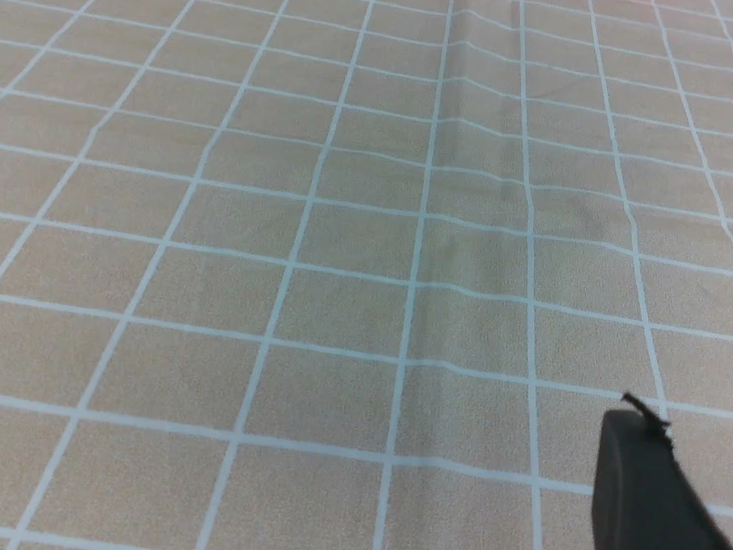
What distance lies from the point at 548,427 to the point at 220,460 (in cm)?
10.6

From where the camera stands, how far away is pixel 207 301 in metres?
0.274

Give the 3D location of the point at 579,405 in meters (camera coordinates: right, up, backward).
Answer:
(0.074, -0.046, -0.258)

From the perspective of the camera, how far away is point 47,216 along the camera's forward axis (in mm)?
295

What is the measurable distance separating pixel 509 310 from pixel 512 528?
91mm

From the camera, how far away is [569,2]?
19.82 inches

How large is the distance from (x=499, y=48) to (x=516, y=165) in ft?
0.384

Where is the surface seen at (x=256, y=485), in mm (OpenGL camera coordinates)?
(-32, -61, -224)

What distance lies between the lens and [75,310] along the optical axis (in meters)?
0.264

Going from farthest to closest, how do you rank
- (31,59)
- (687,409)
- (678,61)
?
(678,61) → (31,59) → (687,409)

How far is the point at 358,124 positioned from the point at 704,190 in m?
0.173

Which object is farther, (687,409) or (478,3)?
(478,3)

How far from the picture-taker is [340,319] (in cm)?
27.4

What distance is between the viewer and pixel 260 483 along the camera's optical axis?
8.84 inches

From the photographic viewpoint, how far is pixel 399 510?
0.731ft

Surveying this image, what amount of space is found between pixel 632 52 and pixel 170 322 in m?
0.343

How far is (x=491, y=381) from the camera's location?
0.261 m

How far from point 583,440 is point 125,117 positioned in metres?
0.240

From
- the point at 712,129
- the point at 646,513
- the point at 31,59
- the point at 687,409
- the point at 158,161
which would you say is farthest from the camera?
the point at 712,129

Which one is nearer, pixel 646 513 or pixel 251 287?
pixel 646 513

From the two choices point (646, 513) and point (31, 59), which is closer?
point (646, 513)

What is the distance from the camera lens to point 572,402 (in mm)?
258

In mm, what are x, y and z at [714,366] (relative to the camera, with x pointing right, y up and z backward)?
(132, -35, -278)
